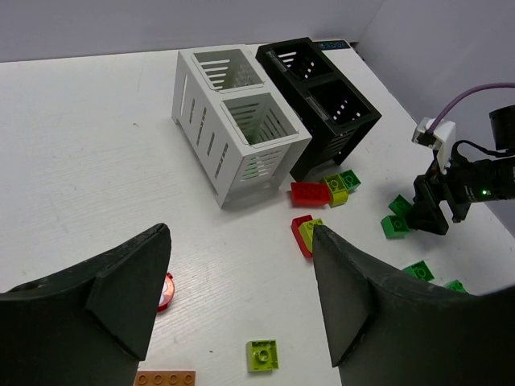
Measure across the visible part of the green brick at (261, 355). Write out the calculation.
True size ~ 3.6 cm
Opposite edges: (247, 357), (277, 354)
Size in pixels = sqrt((277 - 247)**2 + (357 - 354)**2) = 30 px
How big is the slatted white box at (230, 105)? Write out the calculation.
True size ~ 23.4 cm
Opposite edges: (200, 48), (273, 187)
Size in pixels = sqrt((273 - 200)**2 + (187 - 48)**2) = 157 px
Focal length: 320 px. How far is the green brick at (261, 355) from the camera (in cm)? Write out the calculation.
Depth = focal length * true size / size in pixels = 320 * 3.6 / 30 = 38.4 cm
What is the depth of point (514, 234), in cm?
64.5
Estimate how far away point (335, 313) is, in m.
0.106
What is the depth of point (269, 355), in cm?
37.0
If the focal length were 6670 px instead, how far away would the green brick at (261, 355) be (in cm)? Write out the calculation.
Depth = focal length * true size / size in pixels = 6670 * 3.6 / 30 = 800.4 cm
